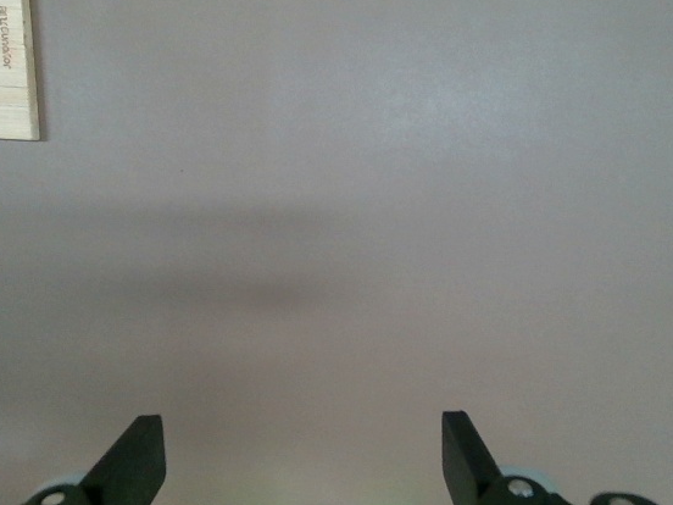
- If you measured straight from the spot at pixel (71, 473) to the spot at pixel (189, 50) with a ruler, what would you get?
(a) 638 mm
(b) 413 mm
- a
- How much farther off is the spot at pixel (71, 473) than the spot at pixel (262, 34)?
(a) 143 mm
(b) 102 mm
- a
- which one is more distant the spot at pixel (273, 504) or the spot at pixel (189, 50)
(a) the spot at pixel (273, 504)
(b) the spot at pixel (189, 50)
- a
